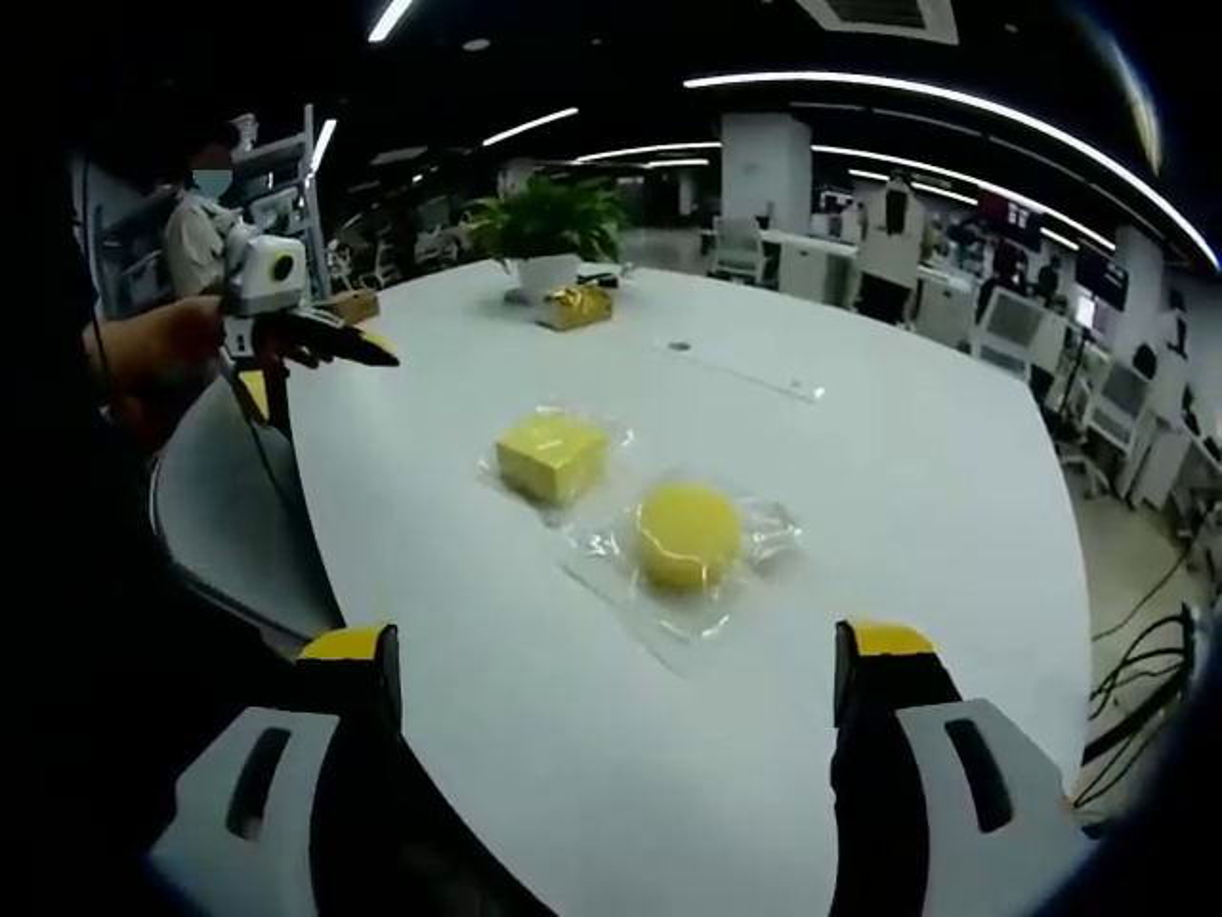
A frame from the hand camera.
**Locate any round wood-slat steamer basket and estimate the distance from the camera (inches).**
round wood-slat steamer basket not visible

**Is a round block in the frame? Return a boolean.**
true

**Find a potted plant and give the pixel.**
(548, 234)

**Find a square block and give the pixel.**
(550, 457)

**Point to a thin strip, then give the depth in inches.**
(751, 377), 23 in

